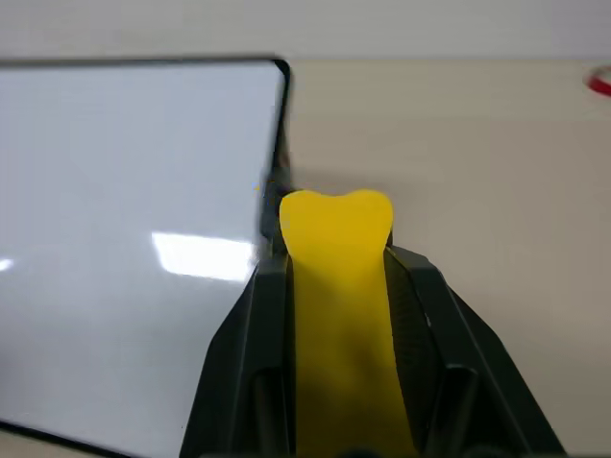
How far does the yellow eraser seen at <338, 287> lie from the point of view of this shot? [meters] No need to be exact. 0.09m
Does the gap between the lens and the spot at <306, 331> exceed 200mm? No
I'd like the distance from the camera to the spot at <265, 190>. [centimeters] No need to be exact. 19cm
